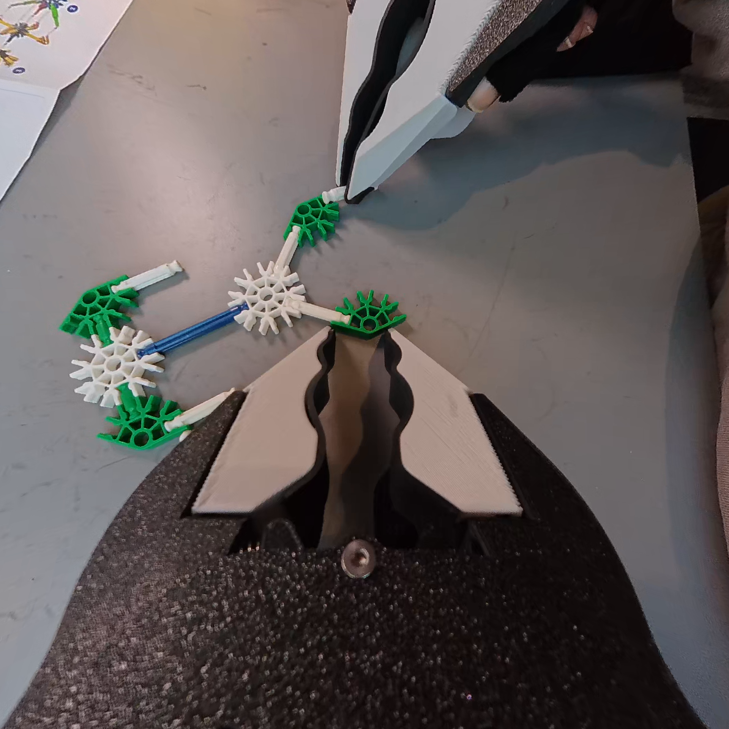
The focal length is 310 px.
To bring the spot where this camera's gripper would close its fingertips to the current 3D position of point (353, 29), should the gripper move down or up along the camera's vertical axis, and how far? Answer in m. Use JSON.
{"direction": "up", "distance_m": 0.129}

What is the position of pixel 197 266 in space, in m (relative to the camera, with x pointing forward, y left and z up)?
(0.162, 0.089, 0.052)

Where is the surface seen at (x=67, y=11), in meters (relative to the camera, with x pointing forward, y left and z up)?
(0.204, 0.199, 0.236)

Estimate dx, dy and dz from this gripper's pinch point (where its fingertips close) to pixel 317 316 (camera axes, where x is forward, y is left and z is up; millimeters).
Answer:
(0, 24, 10)

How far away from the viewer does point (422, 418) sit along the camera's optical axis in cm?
8.6

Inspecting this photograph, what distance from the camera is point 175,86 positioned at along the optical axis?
192 millimetres

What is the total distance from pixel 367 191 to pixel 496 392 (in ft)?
0.41

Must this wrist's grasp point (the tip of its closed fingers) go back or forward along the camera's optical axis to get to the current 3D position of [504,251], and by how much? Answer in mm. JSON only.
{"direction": "forward", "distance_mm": 19}

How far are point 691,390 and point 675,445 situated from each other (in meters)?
0.03

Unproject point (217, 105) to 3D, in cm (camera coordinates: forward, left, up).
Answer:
(19.0, 9.1, 16.1)

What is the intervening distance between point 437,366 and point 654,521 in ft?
0.43

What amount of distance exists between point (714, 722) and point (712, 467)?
99 mm

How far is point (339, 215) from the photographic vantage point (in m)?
0.17

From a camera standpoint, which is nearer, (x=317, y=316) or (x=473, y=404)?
(x=473, y=404)

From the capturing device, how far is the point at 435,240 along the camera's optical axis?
172 mm

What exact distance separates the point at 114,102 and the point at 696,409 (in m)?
0.37

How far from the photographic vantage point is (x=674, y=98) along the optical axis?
0.20 meters

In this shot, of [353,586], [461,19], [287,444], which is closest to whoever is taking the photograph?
[353,586]

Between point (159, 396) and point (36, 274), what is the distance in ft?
0.31

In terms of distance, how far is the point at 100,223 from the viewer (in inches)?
6.53

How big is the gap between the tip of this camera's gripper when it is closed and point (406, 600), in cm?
11.7

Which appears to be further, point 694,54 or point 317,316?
point 694,54

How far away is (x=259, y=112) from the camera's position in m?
0.19

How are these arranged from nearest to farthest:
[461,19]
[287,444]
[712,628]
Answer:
[287,444] < [461,19] < [712,628]

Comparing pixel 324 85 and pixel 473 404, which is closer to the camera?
pixel 473 404

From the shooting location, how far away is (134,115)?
0.18m

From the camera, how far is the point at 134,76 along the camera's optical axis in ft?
0.63
